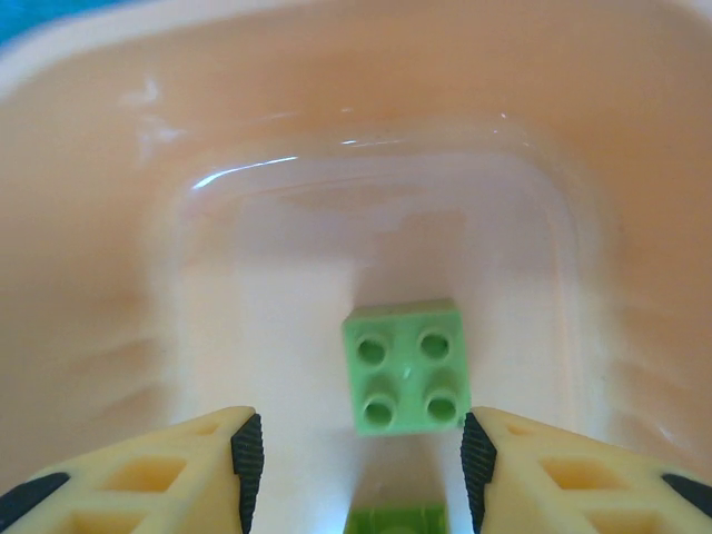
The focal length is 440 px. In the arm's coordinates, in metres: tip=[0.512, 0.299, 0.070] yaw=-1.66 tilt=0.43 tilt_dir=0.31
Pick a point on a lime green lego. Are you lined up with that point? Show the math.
Lime green lego: at (406, 365)
Going straight down, the gripper lands at: (375, 394)
Error right in the picture: about 0.007 m
Error up in the picture: about 0.008 m
Picture right, in the arm's axes = (cos(yaw), sin(yaw)) = (cos(-1.66), sin(-1.66)) = (-0.089, -0.996)
Picture up, in the arm's axes = (-sin(yaw), cos(yaw)) = (0.996, -0.089)
Move = error right * picture right + error up * picture up = 0.007 * (-0.089, -0.996) + 0.008 * (0.996, -0.089) = (0.007, -0.008) m
Goal = tip + move = (0.512, 0.299) + (0.007, -0.008) = (0.519, 0.291) m
Length of the move = sqrt(0.007^2 + (-0.008)^2) = 0.011 m
Lined up (within 0.02 m)? 0.011 < 0.02, so yes
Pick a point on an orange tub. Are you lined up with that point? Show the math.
Orange tub: at (111, 245)
Going straight down, the gripper lands at: (375, 394)
Error right in the picture: about -0.079 m
Error up in the picture: about 0.038 m
Picture right, in the arm's axes = (cos(yaw), sin(yaw)) = (cos(-1.66), sin(-1.66)) = (-0.089, -0.996)
Picture up, in the arm's axes = (-sin(yaw), cos(yaw)) = (0.996, -0.089)
Move = error right * picture right + error up * picture up = -0.079 * (-0.089, -0.996) + 0.038 * (0.996, -0.089) = (0.045, 0.075) m
Goal = tip + move = (0.512, 0.299) + (0.045, 0.075) = (0.557, 0.374) m
Length of the move = sqrt(0.045^2 + 0.075^2) = 0.087 m
Lined up (within 0.02 m)? 0.087 >= 0.02, so no
